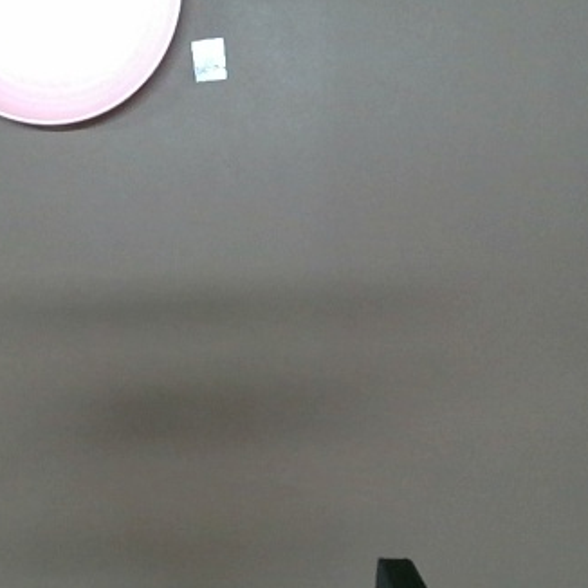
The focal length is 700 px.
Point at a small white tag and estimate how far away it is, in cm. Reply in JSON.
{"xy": [208, 58], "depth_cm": 52.9}
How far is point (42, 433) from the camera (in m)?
0.591
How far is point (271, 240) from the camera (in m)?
0.558
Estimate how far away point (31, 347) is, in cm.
57.5
